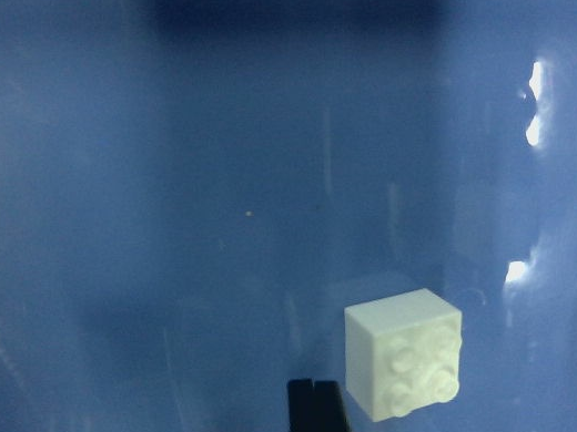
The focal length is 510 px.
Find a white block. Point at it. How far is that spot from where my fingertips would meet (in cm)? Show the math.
Where the fingertips would meet: pixel (314, 413), depth ~ 16.0 cm
White block: pixel (403, 338), depth ~ 15.6 cm
Ahead = object depth - fingertip depth = 15.6 - 16.0 = -0.4 cm
Right of the fingertips ~ 2.6 cm
Down from the fingertips ~ -2.4 cm
Distance = sqrt(ahead**2 + right**2 + down**2) = sqrt((-0.4)**2 + 2.6**2 + (-2.4)**2) = 3.6 cm
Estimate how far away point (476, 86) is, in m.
0.163
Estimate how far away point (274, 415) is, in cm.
17.3
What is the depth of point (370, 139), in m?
0.155
